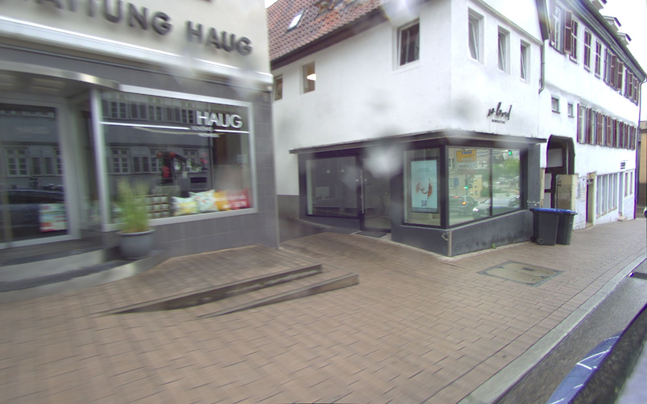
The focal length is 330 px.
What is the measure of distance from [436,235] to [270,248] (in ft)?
12.3

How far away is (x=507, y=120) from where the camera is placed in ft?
29.1

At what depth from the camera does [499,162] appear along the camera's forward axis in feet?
30.8

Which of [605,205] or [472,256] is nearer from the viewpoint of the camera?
[472,256]

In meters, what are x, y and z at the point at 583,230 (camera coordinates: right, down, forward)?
(11.12, 1.29, 14.07)

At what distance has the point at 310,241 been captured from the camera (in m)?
8.27

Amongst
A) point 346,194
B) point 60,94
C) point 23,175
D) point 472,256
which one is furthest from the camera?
point 346,194

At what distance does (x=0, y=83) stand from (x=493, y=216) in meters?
10.2

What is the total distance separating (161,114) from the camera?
31.3 ft

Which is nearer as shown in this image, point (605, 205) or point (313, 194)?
point (313, 194)

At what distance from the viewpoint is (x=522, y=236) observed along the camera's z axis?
9.98 metres

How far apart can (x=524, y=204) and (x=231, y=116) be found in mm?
9216

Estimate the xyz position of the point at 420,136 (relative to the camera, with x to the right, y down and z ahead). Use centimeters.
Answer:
(223, -130, 740)

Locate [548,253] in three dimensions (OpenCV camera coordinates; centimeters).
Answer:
(559, 129, 814)

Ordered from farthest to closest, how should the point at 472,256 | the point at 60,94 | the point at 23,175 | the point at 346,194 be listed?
the point at 346,194, the point at 23,175, the point at 472,256, the point at 60,94

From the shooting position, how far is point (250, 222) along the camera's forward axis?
22.4 feet

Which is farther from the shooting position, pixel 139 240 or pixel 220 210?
pixel 220 210

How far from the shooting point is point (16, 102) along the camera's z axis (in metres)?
5.07

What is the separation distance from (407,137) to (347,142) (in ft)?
5.98

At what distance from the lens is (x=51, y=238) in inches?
213

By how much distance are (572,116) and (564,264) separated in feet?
28.9

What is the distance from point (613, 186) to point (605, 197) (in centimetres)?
189

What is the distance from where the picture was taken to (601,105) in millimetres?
15981
